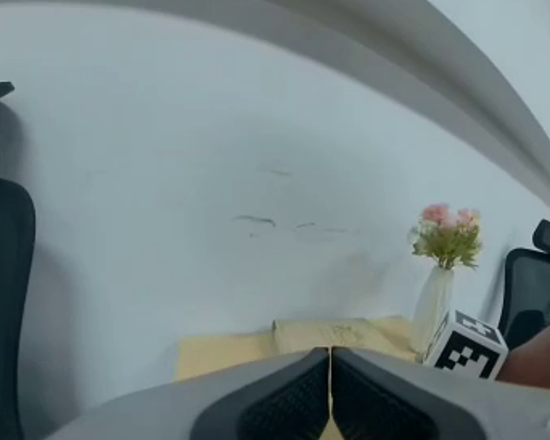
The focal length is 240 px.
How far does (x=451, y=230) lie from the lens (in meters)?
0.382

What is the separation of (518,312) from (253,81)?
50.08 inches

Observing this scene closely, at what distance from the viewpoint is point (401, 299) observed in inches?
24.72

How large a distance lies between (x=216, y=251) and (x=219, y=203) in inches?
3.61

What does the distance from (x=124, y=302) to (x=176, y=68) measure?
43.5 centimetres

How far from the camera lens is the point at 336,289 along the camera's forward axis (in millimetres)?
557

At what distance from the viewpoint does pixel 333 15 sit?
444mm

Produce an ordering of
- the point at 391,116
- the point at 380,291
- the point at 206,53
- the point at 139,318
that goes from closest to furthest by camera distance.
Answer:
the point at 206,53 < the point at 139,318 < the point at 391,116 < the point at 380,291

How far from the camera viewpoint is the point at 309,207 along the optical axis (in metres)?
0.507

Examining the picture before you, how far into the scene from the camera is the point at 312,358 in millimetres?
91

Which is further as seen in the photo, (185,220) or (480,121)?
(480,121)

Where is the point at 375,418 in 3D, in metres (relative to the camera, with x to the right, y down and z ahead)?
(0.030, 0.068, 0.063)

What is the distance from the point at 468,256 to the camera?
0.387 m

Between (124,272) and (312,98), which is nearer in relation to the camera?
(124,272)

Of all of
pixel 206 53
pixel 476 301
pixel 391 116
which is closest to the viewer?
pixel 206 53

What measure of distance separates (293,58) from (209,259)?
0.430 metres

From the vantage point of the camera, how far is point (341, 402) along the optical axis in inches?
3.28

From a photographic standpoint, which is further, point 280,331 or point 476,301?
point 476,301

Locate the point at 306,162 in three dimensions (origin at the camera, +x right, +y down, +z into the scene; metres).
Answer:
(0.062, -0.118, 0.489)

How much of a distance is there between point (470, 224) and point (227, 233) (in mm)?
473

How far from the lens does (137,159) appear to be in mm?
411

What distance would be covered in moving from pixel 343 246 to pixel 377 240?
10.1 centimetres

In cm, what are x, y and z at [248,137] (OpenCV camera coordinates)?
(-5.3, -15.5, 45.3)
